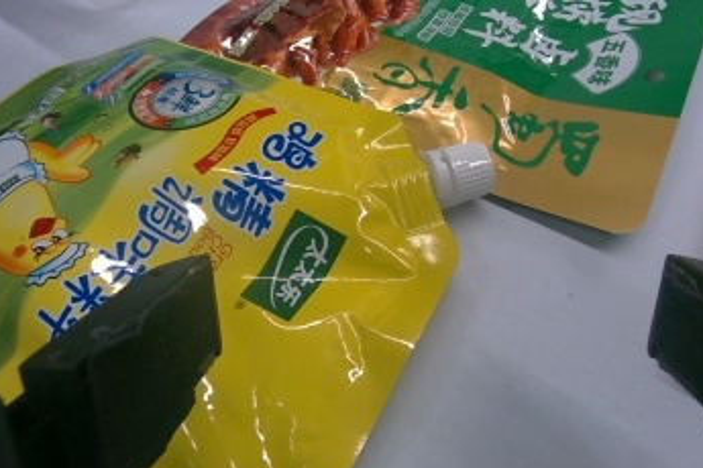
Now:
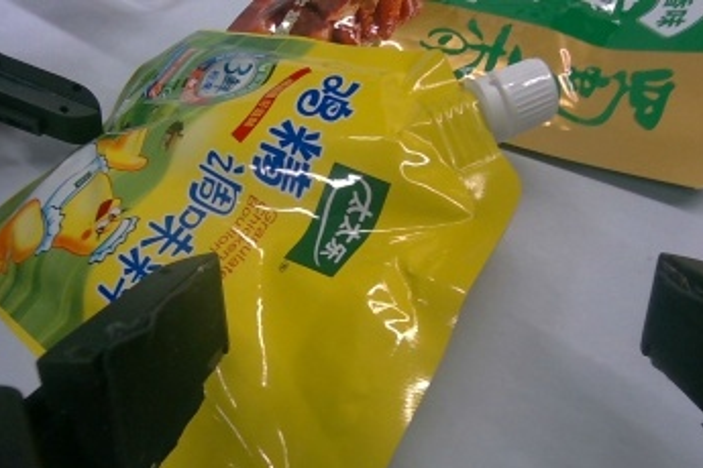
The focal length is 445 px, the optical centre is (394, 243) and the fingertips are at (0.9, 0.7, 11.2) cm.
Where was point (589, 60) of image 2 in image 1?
[528, 106]
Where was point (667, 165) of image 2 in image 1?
[589, 210]
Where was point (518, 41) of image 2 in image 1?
[465, 83]
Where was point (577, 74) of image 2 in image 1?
[516, 118]
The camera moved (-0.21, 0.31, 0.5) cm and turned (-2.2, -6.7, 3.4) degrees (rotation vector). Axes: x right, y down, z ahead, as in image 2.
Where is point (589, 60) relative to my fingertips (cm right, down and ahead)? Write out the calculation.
Match in image 1: (528, 106)
Lens distortion: small, but the shift is too small to rely on once the turn is undone
Depth: about 17.0 cm
Right of the camera = (x - centre x) * depth / focal length = (589 - 394) * 17.0 / 445 = 7.4 cm
Down from the camera = (y - centre y) * depth / focal length = (60 - 243) * 17.0 / 445 = -7.0 cm
Offset = (right, down, depth) - fingertips = (7.4, -7.0, 17.0) - (0.9, 0.7, 11.2) = (6.5, -7.7, 5.8) cm
Would closing now pinch that exact spot? no
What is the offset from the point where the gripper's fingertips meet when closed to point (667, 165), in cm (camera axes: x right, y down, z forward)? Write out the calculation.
Match in image 1: (589, 210)
Lens distortion: small, but the shift is too small to rely on once the turn is undone
Depth: about 14.2 cm
Right of the camera = (x - centre x) * depth / focal length = (667 - 394) * 14.2 / 445 = 8.7 cm
Down from the camera = (y - centre y) * depth / focal length = (165 - 243) * 14.2 / 445 = -2.5 cm
Offset = (right, down, depth) - fingertips = (8.7, -2.5, 14.2) - (0.9, 0.7, 11.2) = (7.8, -3.2, 3.0) cm
Would closing now pinch that exact spot? no
